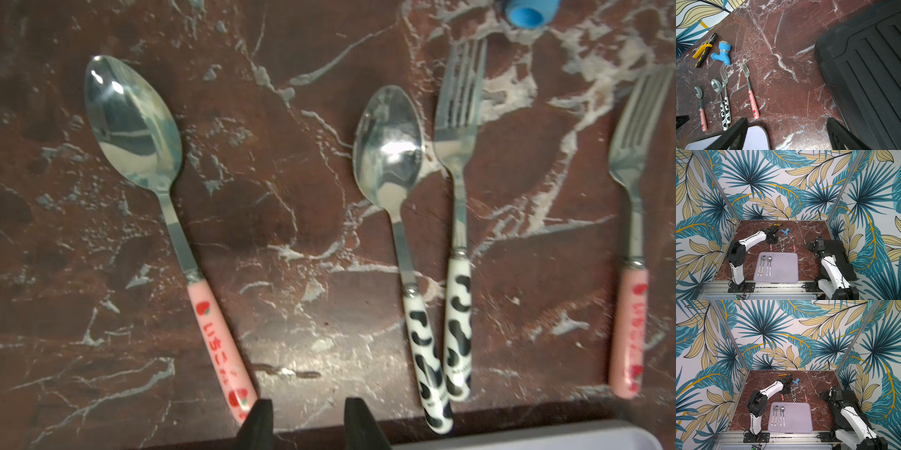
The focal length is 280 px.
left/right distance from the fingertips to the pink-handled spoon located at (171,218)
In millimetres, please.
68 to the left
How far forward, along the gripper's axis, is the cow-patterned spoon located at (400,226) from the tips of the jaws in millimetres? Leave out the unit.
80
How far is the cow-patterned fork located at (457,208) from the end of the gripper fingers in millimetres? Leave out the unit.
122
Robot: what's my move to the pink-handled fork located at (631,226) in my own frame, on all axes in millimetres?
189 to the right / 25 up / 89 forward
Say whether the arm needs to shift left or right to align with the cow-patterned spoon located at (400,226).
right
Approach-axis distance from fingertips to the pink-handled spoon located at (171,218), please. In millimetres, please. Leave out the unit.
70
